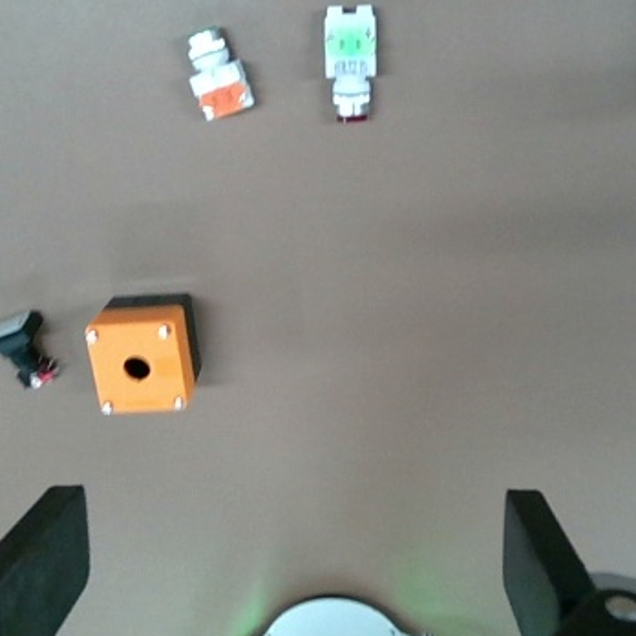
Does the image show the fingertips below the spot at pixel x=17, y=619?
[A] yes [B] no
[B] no
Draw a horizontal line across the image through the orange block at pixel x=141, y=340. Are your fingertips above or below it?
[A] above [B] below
[B] below
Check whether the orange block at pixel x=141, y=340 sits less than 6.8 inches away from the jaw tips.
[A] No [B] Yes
[A] No
